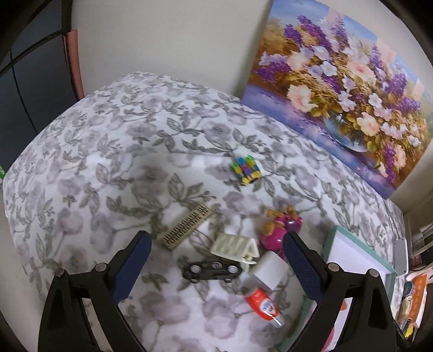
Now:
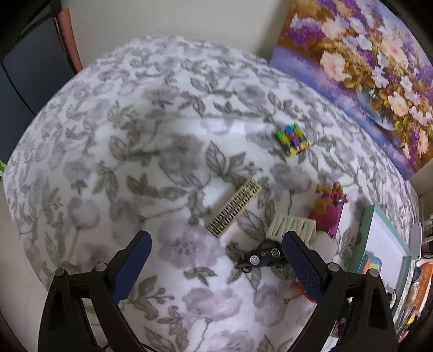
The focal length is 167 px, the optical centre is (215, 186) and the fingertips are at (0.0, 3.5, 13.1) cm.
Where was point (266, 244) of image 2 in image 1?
[210, 258]
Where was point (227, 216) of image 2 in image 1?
[178, 233]
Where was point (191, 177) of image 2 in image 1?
[154, 201]
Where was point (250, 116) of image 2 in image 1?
[212, 151]
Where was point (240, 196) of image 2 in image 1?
[191, 217]
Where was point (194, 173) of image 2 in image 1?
[157, 198]
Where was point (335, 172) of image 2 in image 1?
[292, 198]
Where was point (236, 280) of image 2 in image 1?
[185, 289]
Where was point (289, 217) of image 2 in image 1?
[232, 237]
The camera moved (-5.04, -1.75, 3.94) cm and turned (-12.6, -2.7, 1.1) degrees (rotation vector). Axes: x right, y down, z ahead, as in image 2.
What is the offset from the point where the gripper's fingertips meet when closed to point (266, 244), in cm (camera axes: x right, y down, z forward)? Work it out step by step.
In image 1: (210, 258)
Lens distortion: too large to triangulate
Estimated depth ≈ 16.5 cm
Right of the camera ≈ 5.5 cm
Down from the camera ≈ 6.3 cm
From the fingertips = (right, down, depth) - fingertips = (5.5, 6.3, 16.5) - (0.0, 3.5, 13.1) = (5.5, 2.8, 3.4) cm
Between the fingers? no
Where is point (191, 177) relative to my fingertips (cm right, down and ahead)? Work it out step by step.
In image 1: (154, 201)
Lens distortion: too large to triangulate
Estimated depth ≈ 20.3 cm
Right of the camera = (x - centre x) × depth / focal length = (191 - 215) × 20.3 / 167 = -2.9 cm
Down from the camera = (y - centre y) × depth / focal length = (177 - 186) × 20.3 / 167 = -1.1 cm
From the fingertips = (right, down, depth) - fingertips = (-2.9, -1.1, 20.3) - (0.0, 3.5, 13.1) = (-2.9, -4.6, 7.2) cm
Between the fingers? no
